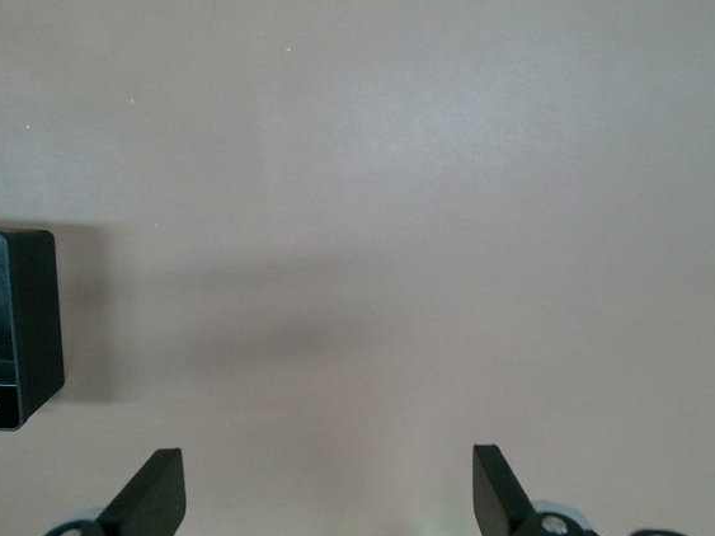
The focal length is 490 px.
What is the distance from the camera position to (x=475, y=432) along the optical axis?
681 millimetres

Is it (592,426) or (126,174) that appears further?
(592,426)

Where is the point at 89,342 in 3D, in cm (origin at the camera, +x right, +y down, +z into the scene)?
(-37.0, 10.3, 67.5)

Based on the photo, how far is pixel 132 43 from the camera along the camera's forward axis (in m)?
0.602

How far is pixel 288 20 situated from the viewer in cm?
59.2

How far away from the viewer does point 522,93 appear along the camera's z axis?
23.58 inches

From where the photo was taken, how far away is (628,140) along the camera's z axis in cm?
60.5

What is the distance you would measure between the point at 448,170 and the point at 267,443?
0.451 m

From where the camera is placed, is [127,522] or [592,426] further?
[592,426]

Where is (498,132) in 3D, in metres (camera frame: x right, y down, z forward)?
(0.175, -0.167, 0.608)

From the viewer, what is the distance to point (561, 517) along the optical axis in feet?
0.346

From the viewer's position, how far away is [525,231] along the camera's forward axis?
62.9cm

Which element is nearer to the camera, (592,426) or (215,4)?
(215,4)

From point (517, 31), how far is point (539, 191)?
0.633 feet

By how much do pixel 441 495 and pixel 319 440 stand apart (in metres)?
0.195

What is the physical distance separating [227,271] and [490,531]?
0.568 metres

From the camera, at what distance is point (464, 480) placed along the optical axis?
0.695 m

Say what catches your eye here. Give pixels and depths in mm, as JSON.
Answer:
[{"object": "box", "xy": [31, 338], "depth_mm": 598}]
